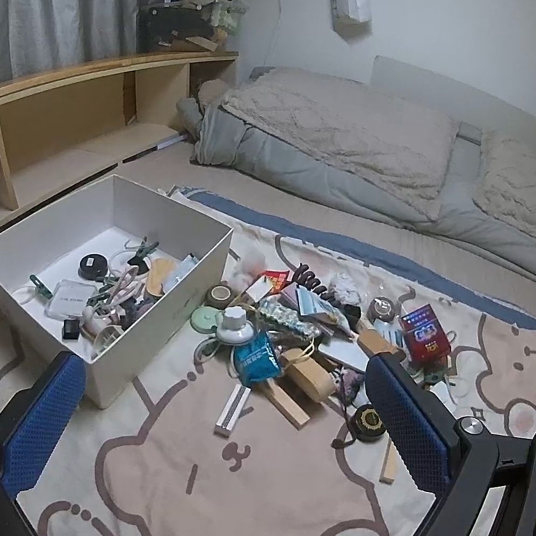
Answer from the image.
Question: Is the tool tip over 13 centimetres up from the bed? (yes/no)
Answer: yes

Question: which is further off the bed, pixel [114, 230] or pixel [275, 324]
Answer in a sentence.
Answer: Pixel [275, 324] is higher.

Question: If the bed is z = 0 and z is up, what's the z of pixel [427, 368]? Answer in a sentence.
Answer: Its height is 2.4 centimetres.

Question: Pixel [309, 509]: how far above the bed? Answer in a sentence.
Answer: Its height is 0.0 centimetres.

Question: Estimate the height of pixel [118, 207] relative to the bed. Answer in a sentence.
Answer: Its height is 7.0 centimetres.

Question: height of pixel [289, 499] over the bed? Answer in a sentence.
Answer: Its height is 0.0 centimetres.

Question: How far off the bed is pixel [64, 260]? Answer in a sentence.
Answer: It's 2.3 centimetres up.

